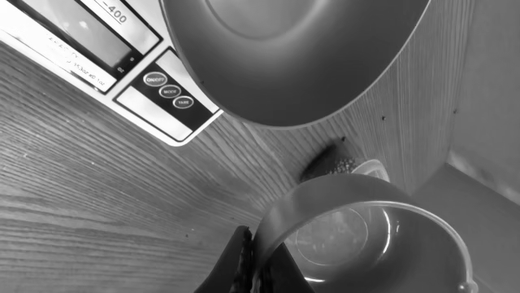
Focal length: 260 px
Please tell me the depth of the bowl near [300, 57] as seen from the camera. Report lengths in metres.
About 0.20 meters.

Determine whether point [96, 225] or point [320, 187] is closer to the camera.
Point [320, 187] is nearer.

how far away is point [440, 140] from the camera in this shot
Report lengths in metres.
Somewhere near 0.66 meters.

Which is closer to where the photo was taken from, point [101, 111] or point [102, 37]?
Point [102, 37], it seems.

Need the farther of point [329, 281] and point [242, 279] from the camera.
That's point [329, 281].

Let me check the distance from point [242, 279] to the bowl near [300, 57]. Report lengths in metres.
About 0.18 meters.

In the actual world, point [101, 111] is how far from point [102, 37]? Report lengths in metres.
Somewhere around 0.06 meters.

